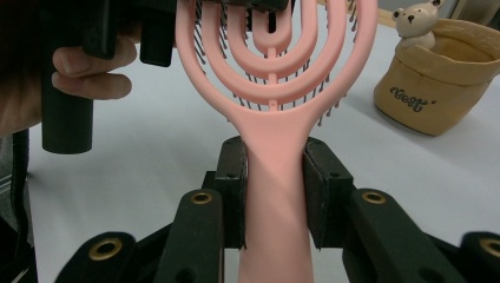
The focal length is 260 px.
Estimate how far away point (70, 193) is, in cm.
23.3
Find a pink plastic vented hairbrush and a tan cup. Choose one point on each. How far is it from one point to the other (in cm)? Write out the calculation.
Pink plastic vented hairbrush: pixel (261, 120), depth ≈ 7.6 cm
Tan cup: pixel (431, 87), depth ≈ 20.7 cm
Gap in the image plane ≈ 14.9 cm
Depth gap = 20.7 − 7.6 = 13.1 cm
Distance = √(gap in the image plane² + depth gap²) = √(14.9² + 13.1²) = 19.8 cm
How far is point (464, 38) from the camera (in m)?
0.225
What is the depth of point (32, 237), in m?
0.207
